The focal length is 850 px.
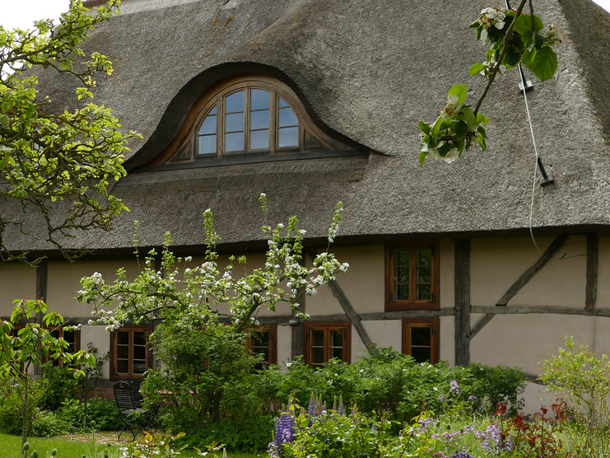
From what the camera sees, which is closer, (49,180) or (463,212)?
(49,180)

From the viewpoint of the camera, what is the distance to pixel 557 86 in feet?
45.2

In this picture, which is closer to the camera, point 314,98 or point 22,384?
point 22,384

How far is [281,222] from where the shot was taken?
44.0 feet

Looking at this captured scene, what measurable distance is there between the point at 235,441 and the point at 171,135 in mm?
6574

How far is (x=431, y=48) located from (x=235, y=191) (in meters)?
4.29

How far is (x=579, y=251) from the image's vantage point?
12162 mm

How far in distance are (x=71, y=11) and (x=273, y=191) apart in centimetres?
677

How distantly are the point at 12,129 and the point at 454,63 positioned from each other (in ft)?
31.8

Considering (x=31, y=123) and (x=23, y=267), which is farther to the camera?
(x=23, y=267)

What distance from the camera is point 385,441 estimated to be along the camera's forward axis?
6.34 m

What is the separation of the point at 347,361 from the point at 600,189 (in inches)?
161

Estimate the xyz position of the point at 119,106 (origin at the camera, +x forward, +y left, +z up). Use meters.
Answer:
(16.38, 3.56, 2.36)

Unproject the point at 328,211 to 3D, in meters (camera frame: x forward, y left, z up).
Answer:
(13.28, -0.34, 0.26)

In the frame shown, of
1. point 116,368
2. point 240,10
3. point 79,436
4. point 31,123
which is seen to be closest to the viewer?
point 31,123

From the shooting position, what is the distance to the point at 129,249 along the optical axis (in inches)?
544

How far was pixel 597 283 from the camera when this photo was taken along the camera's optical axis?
12.1m

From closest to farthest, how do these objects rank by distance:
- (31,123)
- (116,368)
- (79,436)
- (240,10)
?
(31,123) → (79,436) → (116,368) → (240,10)

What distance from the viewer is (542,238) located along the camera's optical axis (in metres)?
12.3

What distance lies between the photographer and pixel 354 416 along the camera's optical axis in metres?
6.51

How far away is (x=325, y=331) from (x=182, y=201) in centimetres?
328

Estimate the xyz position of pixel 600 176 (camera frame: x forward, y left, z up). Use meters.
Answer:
(11.99, -3.79, 0.64)

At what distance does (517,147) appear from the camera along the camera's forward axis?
1309 cm
